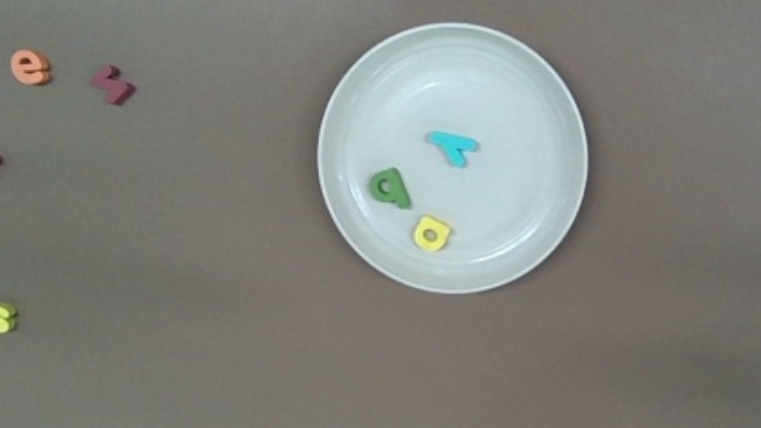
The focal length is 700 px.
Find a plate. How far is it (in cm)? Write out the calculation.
Pixel: (444, 86)
Edge pixels: (317, 158), (586, 158)
Apparent size = 586 − 317 = 269 px
True size ≈ 19.7 cm
Depth = focal length × true size / apparent size = 700 × 19.7 / 269 = 51.3 cm
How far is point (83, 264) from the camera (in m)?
0.580
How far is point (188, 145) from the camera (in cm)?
54.7
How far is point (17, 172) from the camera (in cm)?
56.4
